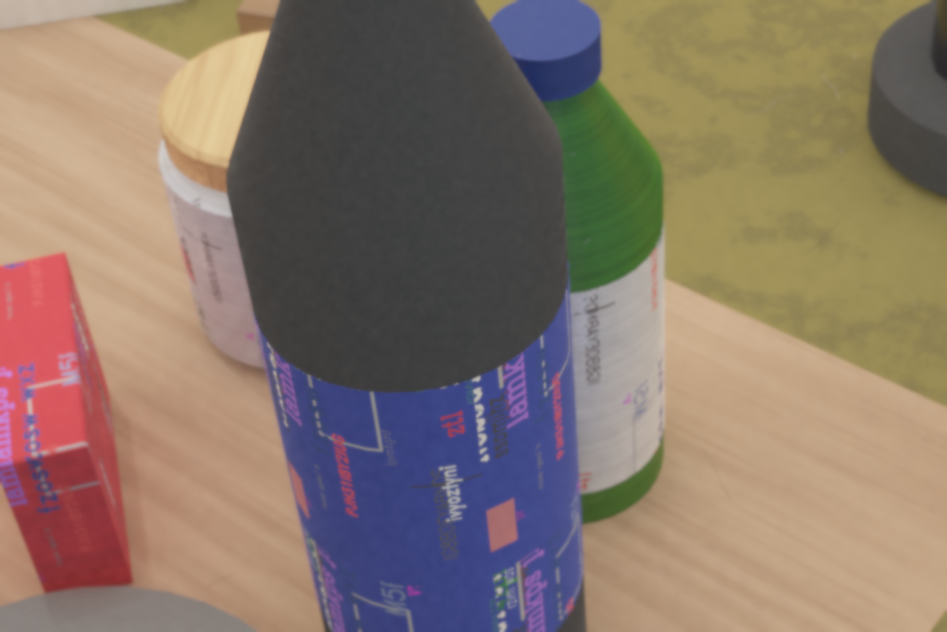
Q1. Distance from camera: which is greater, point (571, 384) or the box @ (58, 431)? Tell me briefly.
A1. It's the box @ (58, 431).

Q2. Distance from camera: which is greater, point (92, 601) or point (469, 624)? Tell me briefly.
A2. It's point (92, 601).

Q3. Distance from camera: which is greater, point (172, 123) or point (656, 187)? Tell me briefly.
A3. It's point (172, 123).

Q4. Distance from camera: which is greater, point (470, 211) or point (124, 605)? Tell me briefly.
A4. It's point (124, 605).

